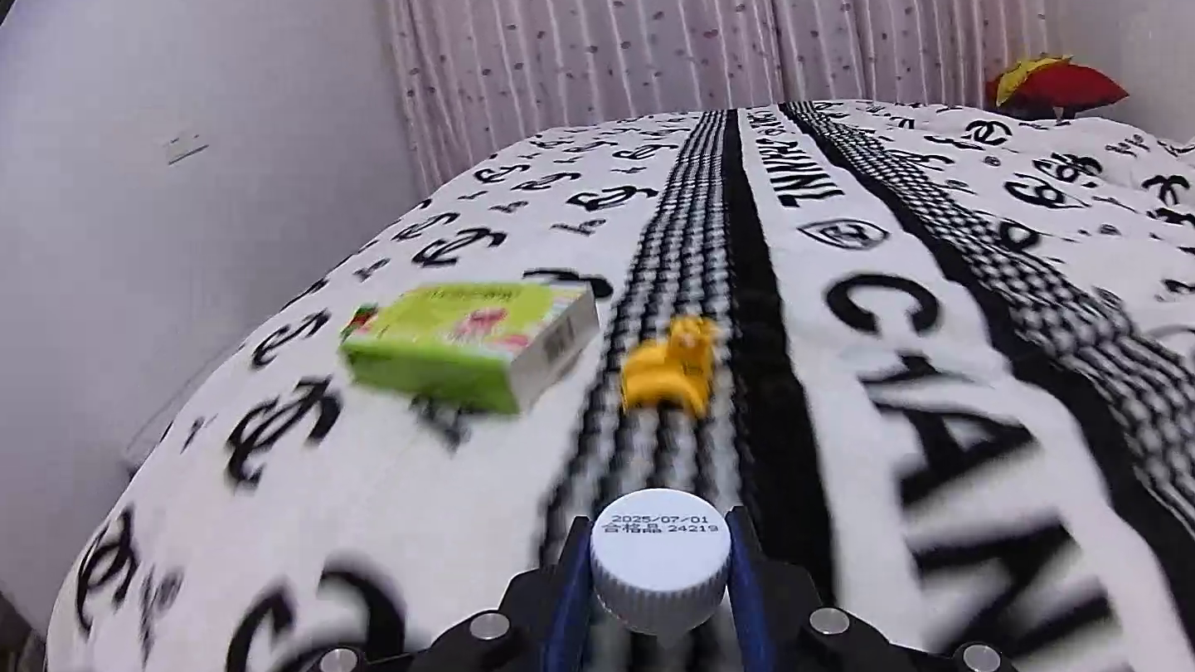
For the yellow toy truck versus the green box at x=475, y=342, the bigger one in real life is the green box.
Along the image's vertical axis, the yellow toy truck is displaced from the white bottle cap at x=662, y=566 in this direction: up.
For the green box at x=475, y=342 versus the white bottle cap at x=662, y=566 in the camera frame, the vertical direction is up.
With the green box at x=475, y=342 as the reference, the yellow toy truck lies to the right in the picture.
